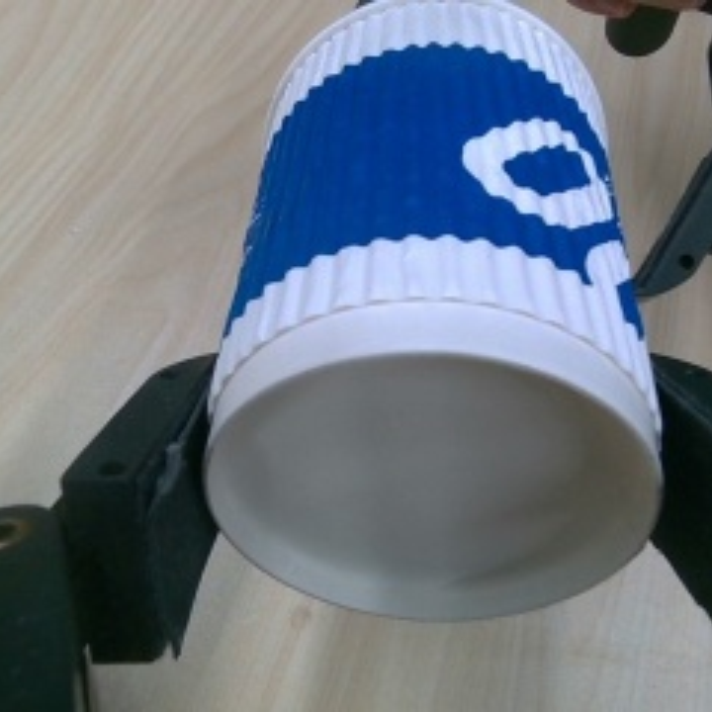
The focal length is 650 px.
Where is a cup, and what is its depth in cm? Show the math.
Pixel: (437, 470)
Edge pixels: (232, 310), (636, 310)
Apparent size = 636 - 232 = 404 px
Real size ≈ 5.0 cm
Depth = focal length · real size / apparent size = 650 · 5.0 / 404 = 8.0 cm
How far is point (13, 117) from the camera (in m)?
0.265
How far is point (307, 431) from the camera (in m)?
0.073
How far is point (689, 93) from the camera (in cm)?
34.1
